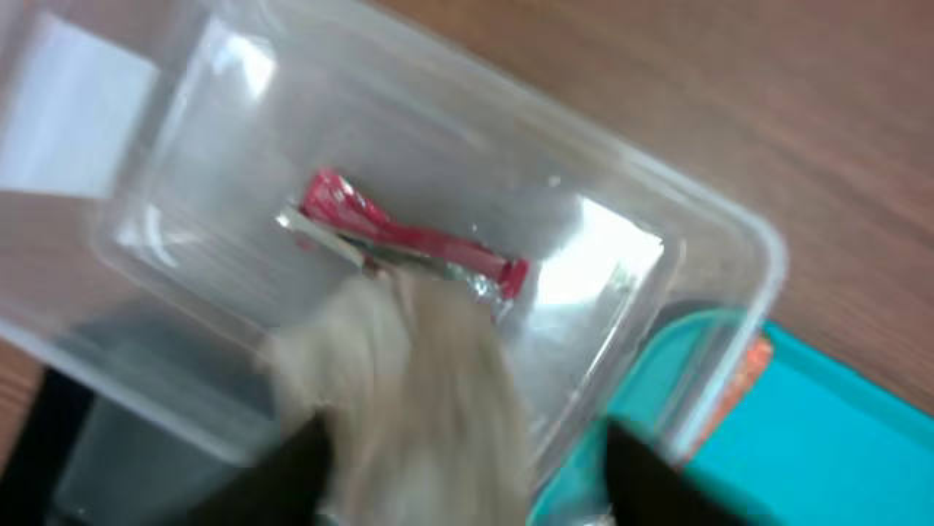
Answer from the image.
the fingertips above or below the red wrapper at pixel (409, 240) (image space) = below
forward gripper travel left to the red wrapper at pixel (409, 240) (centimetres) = 18.6
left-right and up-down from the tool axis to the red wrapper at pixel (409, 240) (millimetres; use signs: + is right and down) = [-34, 38]
